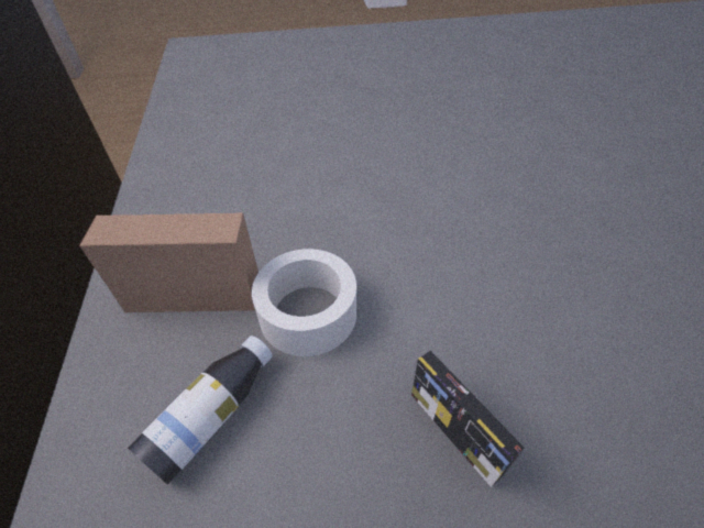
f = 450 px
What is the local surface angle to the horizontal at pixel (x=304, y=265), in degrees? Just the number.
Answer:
89
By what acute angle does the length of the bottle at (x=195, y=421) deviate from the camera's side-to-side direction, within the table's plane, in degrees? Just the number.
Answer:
55
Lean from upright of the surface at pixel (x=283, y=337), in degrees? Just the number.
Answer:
0
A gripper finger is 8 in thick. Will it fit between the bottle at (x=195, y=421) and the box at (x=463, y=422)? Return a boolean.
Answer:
False
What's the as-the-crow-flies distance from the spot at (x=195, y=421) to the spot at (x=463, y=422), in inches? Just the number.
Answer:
9
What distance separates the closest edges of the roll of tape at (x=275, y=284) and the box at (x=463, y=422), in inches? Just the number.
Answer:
4
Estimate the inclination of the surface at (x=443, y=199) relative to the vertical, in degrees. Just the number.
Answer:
90
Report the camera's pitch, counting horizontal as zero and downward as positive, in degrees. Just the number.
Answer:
48
